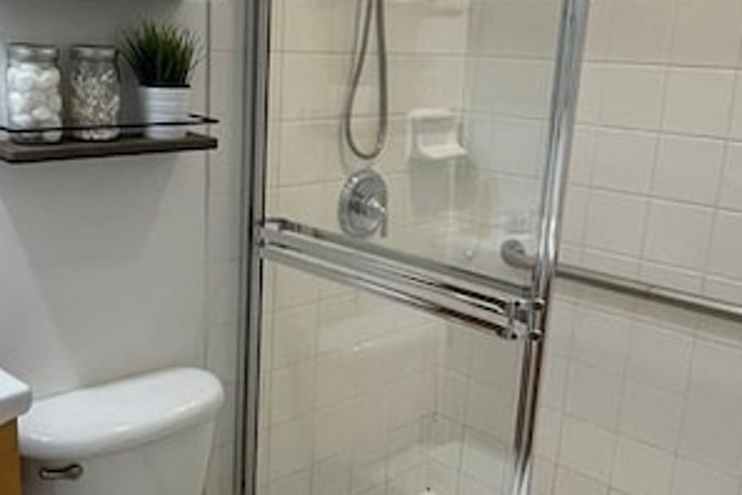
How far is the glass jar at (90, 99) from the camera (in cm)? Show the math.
Opposite edges: (94, 45), (94, 141)
Real span ≈ 16.9 cm
Span in pixels = 141 − 45 = 96 px
Focal length ≈ 870 px
Depth = focal length × real span / span in pixels = 870 × 16.9 / 96 = 153.2 cm
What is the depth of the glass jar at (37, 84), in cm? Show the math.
Opposite edges: (34, 44), (34, 134)
Real span ≈ 15.0 cm
Span in pixels = 134 − 44 = 90 px
Depth = focal length × real span / span in pixels = 870 × 15.0 / 90 = 145.0 cm
